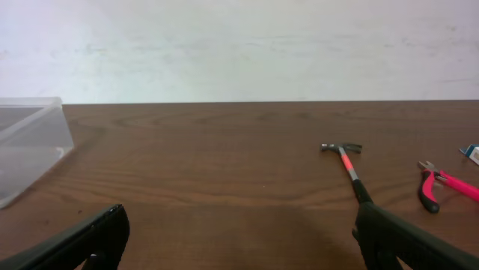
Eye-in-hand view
Operator: How far apart are the fingertips and the container near [35, 137]?
Robot: around 0.417 meters
Operator: how far ahead of the gripper tips is the pliers along its axis
Robot: around 0.224 meters
Operator: Teleop check — nudging the hand 0.5 meters forward, would it still be short of the hammer? Reply YES or NO.
Robot: NO
Operator: Must the jaws be moved left so they line up with the hammer? Reply YES or NO.
Robot: NO
Operator: how much do we shift the wrist sideways to center the fingers on the pliers
Robot: 0.281 meters right
